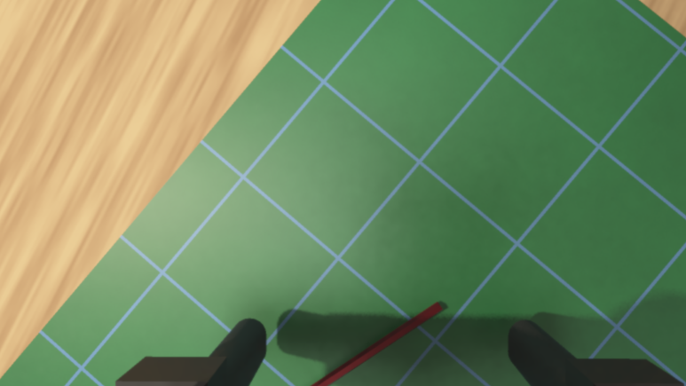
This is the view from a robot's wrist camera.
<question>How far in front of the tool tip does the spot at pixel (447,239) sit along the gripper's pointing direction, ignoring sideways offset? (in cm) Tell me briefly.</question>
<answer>About 1.6 cm along the axis.</answer>
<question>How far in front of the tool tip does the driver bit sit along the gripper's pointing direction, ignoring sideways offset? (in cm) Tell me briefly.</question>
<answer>About 1.0 cm along the axis.</answer>
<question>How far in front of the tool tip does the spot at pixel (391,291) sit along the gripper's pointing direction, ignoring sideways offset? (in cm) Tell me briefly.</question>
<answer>About 1.5 cm along the axis.</answer>
